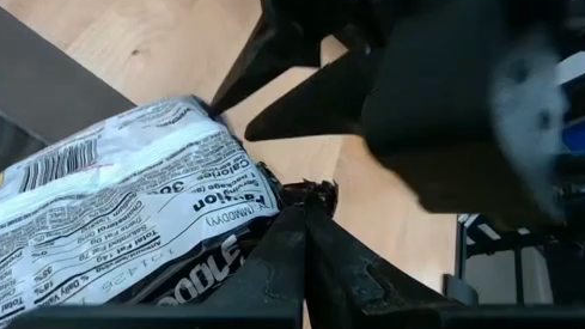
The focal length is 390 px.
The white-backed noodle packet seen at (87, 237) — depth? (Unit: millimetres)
118mm.

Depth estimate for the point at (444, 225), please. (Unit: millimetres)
That's 450mm.

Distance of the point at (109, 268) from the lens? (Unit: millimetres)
Estimated at 110mm.

